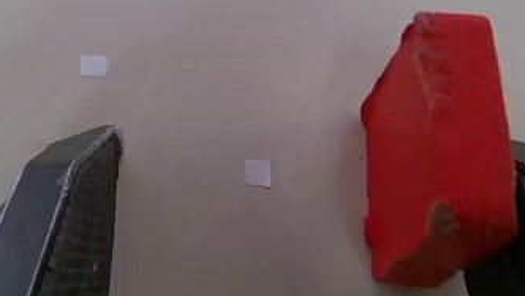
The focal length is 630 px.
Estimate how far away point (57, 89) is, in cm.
11.2
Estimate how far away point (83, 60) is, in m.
0.115
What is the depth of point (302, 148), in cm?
10.9
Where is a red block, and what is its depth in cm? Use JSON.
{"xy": [440, 143], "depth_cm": 7.5}
